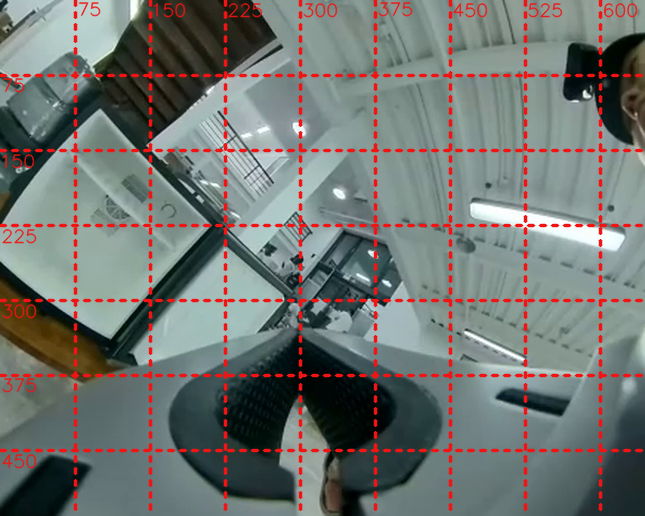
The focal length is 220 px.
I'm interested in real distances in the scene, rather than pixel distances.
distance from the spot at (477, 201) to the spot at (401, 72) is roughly 106.4 cm
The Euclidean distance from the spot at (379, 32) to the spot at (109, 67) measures 296.8 cm.
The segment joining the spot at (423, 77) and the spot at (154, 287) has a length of 171.3 cm.
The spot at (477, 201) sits 149.7 cm from the camera.
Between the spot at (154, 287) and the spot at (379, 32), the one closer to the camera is the spot at (154, 287).
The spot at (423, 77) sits 108.2 cm from the camera.
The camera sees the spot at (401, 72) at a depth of 115.1 cm.
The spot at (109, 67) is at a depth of 130.9 cm.
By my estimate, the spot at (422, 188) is 216.6 cm from the camera.
